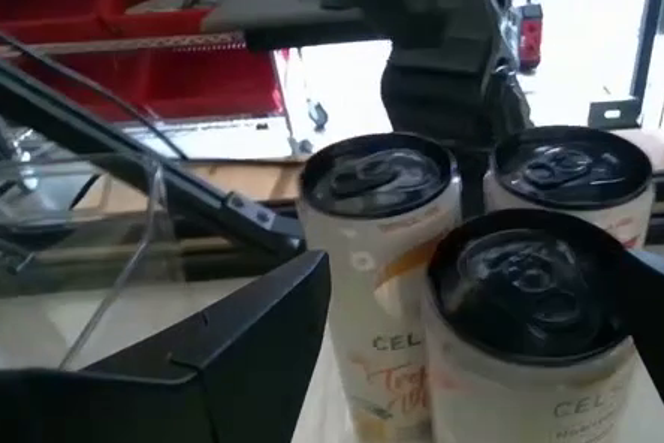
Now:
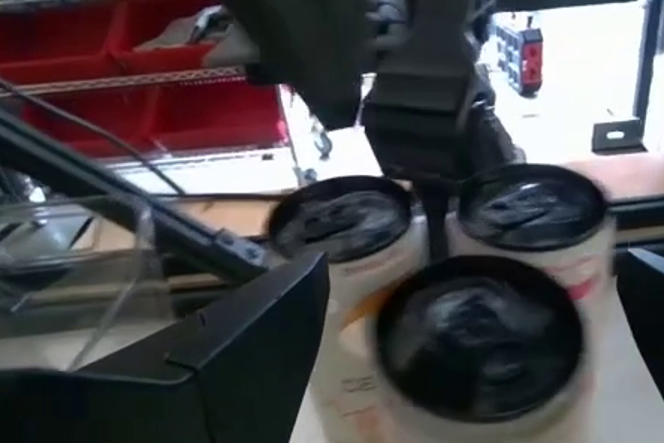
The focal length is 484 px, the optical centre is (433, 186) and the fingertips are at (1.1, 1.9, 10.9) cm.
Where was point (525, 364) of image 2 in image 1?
[580, 313]
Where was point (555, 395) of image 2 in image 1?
[611, 346]
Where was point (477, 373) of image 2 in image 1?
[530, 320]
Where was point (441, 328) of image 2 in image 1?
[492, 274]
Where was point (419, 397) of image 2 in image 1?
[473, 338]
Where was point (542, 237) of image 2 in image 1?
[583, 196]
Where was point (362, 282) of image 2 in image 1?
[400, 238]
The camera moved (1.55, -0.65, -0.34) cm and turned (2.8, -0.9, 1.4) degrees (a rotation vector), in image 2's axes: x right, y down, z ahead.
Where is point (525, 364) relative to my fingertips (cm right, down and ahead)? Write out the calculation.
Match in image 1: (580, 313)
Lens distortion: small
Without the rotation = (580, 313) rotated by (-2.8, 0.9, -1.4) degrees = (594, 336)
Shift in x = 594 - 525 = 69 px
Pixels from centre = 594 - 433 = 161 px
Depth = (focal length * move right - pixels from centre * move ahead) / shift = (484 * 1.55 - 161 * (-0.34)) / 69 = (750.2 - (-54.74)) / 69 = 804.94 / 69 = 11.7 cm
Right of the camera = (x - centre x) * depth / focal length = (525 - 433) * 11.7 / 484 = 2.2 cm
Down from the camera = (y - centre y) * depth / focal length = (364 - 186) * 11.7 / 484 = 4.3 cm
From the fingertips = (right, down, depth) - fingertips = (2.2, 4.3, 11.7) - (1.1, 1.9, 10.9) = (1.1, 2.4, 0.8) cm
If I closed now, would that point be between the fingertips? no
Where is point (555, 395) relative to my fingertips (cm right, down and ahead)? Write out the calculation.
Match in image 1: (611, 346)
Lens distortion: small
Without the rotation = (611, 346) rotated by (-2.8, 0.9, -1.4) degrees = (627, 369)
Shift in x = 627 - 555 = 72 px
Pixels from centre = 627 - 433 = 194 px
Depth = (focal length * move right - pixels from centre * move ahead) / shift = (484 * 1.55 - 194 * (-0.34)) / 72 = (750.2 - (-65.96)) / 72 = 816.16 / 72 = 11.3 cm
Right of the camera = (x - centre x) * depth / focal length = (555 - 433) * 11.3 / 484 = 2.8 cm
Down from the camera = (y - centre y) * depth / focal length = (395 - 186) * 11.3 / 484 = 4.9 cm
From the fingertips = (right, down, depth) - fingertips = (2.8, 4.9, 11.3) - (1.1, 1.9, 10.9) = (1.7, 3.0, 0.4) cm
If I closed now, would that point be between the fingertips? no
